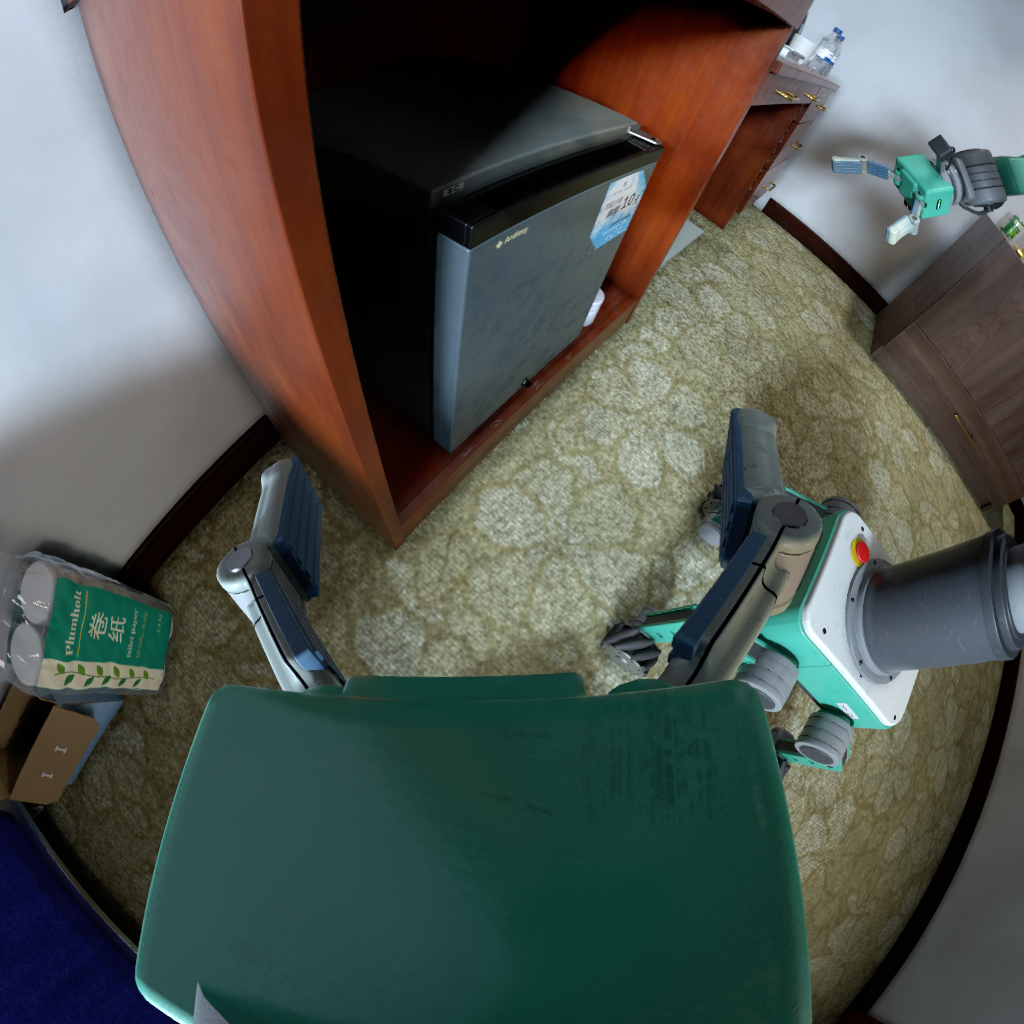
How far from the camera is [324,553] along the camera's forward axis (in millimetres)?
797

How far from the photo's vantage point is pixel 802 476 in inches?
41.28

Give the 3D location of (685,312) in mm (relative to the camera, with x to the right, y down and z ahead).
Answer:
(516, -593, 1158)

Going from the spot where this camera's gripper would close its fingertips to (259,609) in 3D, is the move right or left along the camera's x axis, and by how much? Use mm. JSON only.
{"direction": "left", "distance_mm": 51}

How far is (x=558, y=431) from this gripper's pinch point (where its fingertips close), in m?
0.851

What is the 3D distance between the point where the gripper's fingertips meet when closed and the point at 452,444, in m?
0.629

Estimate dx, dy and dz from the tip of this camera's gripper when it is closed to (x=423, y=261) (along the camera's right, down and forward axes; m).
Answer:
(-0.090, -0.244, 0.276)

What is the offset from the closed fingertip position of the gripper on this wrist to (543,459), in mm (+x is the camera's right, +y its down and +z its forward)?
(68, -96, 803)

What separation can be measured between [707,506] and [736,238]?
50.11 inches

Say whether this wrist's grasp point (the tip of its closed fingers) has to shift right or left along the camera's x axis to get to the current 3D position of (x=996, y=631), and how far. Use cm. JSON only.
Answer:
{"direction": "right", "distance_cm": 53.1}

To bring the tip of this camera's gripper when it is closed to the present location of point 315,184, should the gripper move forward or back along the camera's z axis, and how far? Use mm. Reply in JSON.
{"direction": "forward", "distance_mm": 30}

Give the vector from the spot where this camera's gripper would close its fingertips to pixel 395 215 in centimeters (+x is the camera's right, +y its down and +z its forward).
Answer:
(-11.6, -28.4, 24.1)

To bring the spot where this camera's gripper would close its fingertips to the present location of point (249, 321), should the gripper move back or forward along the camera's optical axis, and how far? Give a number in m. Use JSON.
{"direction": "forward", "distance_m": 0.208}

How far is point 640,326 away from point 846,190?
1.417 m

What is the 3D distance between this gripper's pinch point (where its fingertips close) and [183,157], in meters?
0.303

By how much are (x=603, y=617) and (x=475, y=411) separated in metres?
0.464

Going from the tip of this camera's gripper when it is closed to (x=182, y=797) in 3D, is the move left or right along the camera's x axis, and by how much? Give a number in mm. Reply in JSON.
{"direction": "left", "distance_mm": 39}

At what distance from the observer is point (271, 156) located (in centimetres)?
12.5

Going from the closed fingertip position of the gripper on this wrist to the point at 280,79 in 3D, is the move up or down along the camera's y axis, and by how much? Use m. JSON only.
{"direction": "up", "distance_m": 0.153}

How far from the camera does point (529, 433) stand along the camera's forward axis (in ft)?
3.093
